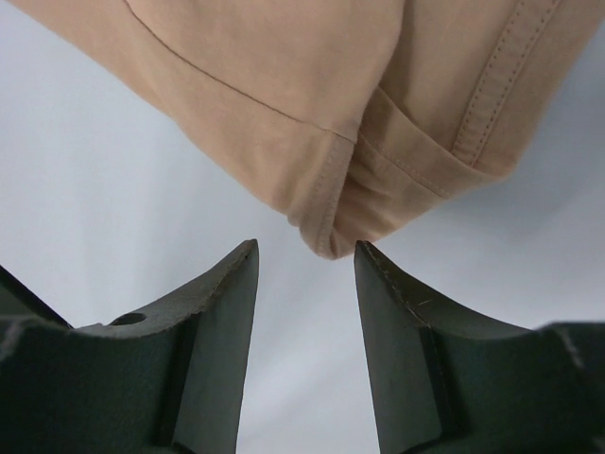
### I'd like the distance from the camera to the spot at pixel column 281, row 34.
Close to 0.149 m.

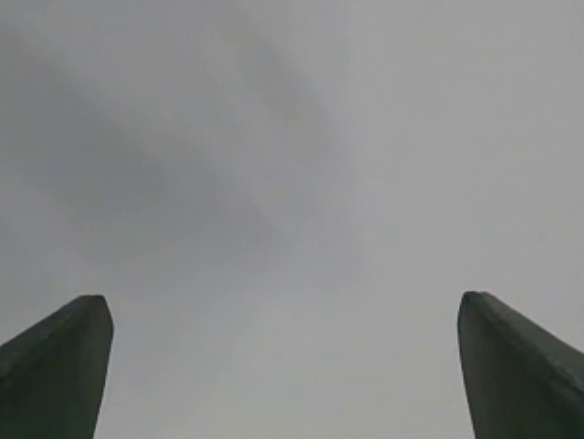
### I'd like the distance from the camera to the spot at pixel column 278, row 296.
Close to 0.218 m.

